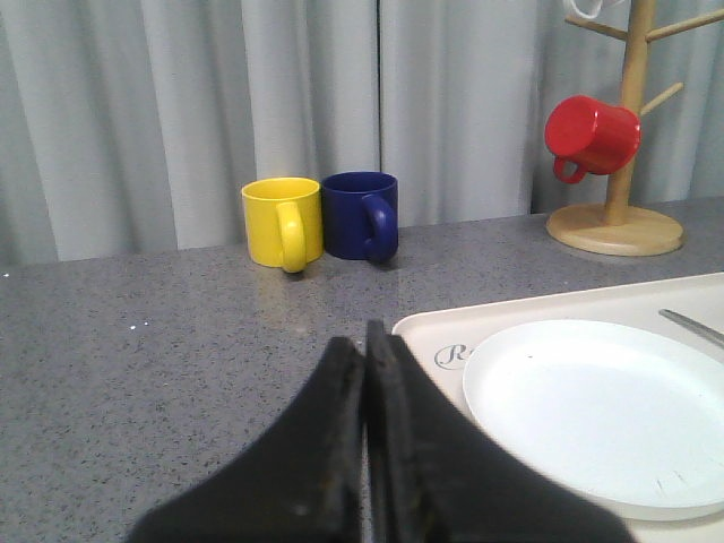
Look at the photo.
estimated depth of point <189, 221> - 67 cm
point <704, 171> camera depth - 79 cm
3D dist point <57, 509> to point <127, 384> - 12 cm
distance from camera to point <358, 494> - 8 cm
spatial distance point <704, 171> to point <118, 311> - 78 cm
farther target (point <57, 509>, point <294, 51>) - point <294, 51>
depth of point <118, 311> - 54 cm
